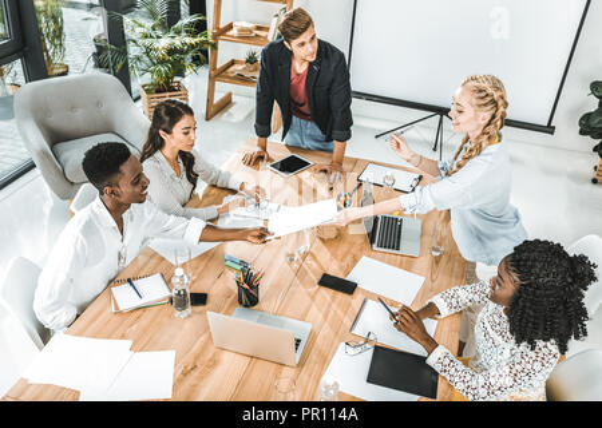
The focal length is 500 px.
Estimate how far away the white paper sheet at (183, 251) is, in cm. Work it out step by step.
Opposite edges: (149, 243), (213, 247)
True size across the view: about 27.9 cm
Apparent size = sqrt((213 - 149)^2 + (247 - 243)^2) = 64 px
Distance = focal length * true size / apparent size = 500 * 27.9 / 64 = 218.0 cm
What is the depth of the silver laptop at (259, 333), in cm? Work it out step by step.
Opposite edges: (206, 315), (308, 339)
True size across the view: about 34.1 cm
Apparent size = sqrt((308 - 206)^2 + (339 - 315)^2) = 105 px
Distance = focal length * true size / apparent size = 500 * 34.1 / 105 = 162.4 cm
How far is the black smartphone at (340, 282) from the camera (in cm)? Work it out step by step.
Opposite edges: (319, 278), (355, 289)
True size across the view: about 15.4 cm
Apparent size = sqrt((355 - 319)^2 + (289 - 278)^2) = 38 px
Distance = focal length * true size / apparent size = 500 * 15.4 / 38 = 202.6 cm
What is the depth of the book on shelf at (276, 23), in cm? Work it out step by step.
Opposite edges: (281, 7), (272, 40)
True size across the view: about 32.6 cm
Apparent size = sqrt((281 - 272)^2 + (40 - 7)^2) = 34 px
Distance = focal length * true size / apparent size = 500 * 32.6 / 34 = 479.4 cm
